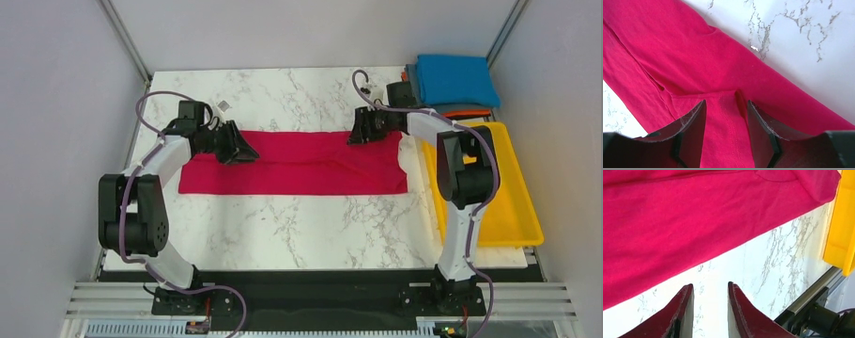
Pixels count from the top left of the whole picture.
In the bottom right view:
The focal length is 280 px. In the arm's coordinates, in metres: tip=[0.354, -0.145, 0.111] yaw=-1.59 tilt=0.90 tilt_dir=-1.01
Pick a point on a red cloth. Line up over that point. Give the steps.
Red cloth: at (623, 189)
Where the gripper would land: (614, 241)
Error right in the picture: about 0.011 m
Error up in the picture: about 0.037 m
Picture right, in the arm's axes = (cos(yaw), sin(yaw)) = (cos(-1.59), sin(-1.59)) = (-0.019, -1.000)
Picture up, in the arm's axes = (-sin(yaw), cos(yaw)) = (1.000, -0.019)
Move = error right * picture right + error up * picture up = 0.011 * (-0.019, -1.000) + 0.037 * (1.000, -0.019) = (0.037, -0.012) m
Target = tip + move = (0.354, -0.145) + (0.037, -0.012) = (0.391, -0.157) m
Length of the move = sqrt(0.037^2 + (-0.012)^2) = 0.039 m
Already lined up (within 0.02 m)? 0.039 >= 0.02, so no
